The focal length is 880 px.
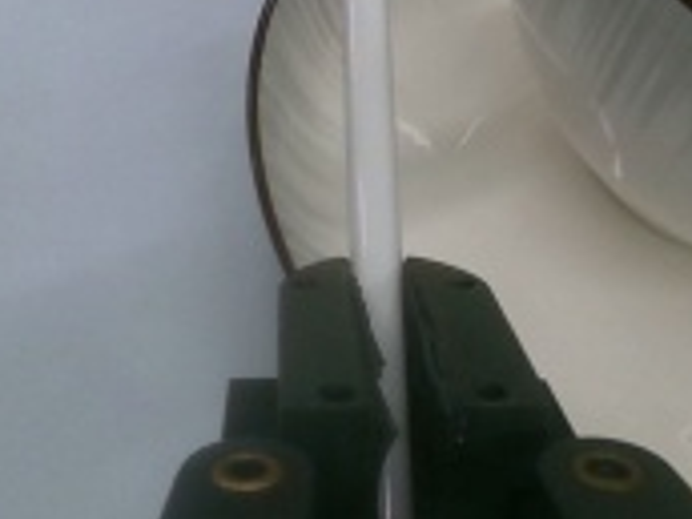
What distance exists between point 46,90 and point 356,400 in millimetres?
131

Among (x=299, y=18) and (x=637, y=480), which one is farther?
(x=299, y=18)

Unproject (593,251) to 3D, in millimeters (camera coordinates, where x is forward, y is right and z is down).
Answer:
(173, 48, -1)

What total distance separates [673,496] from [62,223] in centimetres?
12.7

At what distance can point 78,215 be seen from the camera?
0.544ft

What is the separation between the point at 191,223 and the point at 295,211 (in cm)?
3.1

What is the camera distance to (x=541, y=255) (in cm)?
17.1

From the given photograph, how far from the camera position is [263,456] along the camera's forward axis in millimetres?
71

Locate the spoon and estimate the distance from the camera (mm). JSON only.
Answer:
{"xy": [368, 54], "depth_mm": 119}

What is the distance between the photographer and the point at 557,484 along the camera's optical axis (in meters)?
0.070

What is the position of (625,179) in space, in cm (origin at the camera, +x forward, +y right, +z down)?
(14.2, 4.4, -1.3)

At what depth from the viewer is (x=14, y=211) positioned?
16.4 centimetres

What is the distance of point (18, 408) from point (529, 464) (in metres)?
0.099

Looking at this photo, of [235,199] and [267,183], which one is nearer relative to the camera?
[267,183]

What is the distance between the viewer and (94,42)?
0.189 metres

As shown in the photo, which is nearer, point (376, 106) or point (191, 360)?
point (376, 106)

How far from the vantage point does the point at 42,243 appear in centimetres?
16.1

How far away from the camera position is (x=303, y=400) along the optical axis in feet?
0.250
